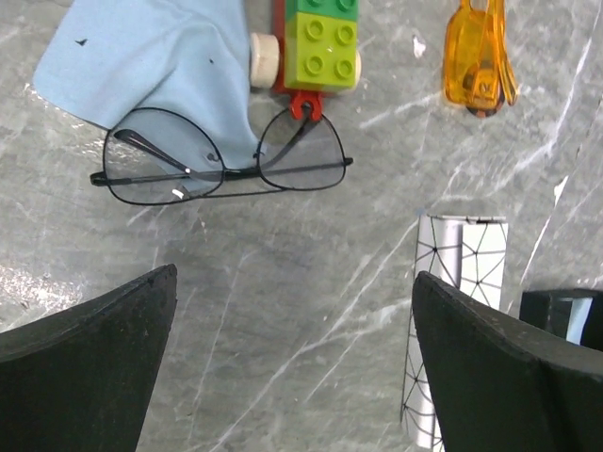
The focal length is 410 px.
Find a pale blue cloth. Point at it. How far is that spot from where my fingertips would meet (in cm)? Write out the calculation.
Where the fingertips would meet: pixel (293, 276), depth: about 14.9 cm
Pale blue cloth: pixel (162, 56), depth: about 20.0 cm
Forward = object depth - fingertip depth = 20.0 - 14.9 = 5.1 cm
Right of the fingertips: about -6.7 cm
Down from the fingertips: about -10.2 cm
Straight-line distance = sqrt(forward^2 + right^2 + down^2) = sqrt(5.1^2 + (-6.7)^2 + (-10.2)^2) = 13.2 cm
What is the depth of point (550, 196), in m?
0.337
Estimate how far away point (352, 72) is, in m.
0.199
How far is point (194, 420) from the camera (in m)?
0.245
